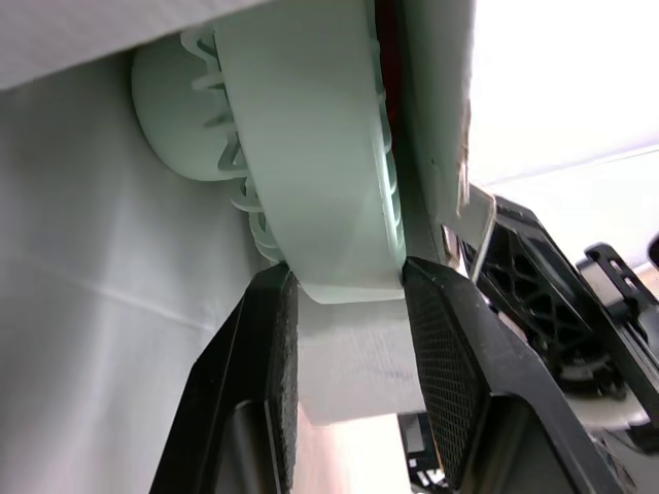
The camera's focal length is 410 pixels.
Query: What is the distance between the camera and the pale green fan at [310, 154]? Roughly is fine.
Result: approx. 7 cm
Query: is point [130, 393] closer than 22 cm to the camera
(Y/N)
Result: Y
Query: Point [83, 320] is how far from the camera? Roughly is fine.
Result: approx. 8 cm
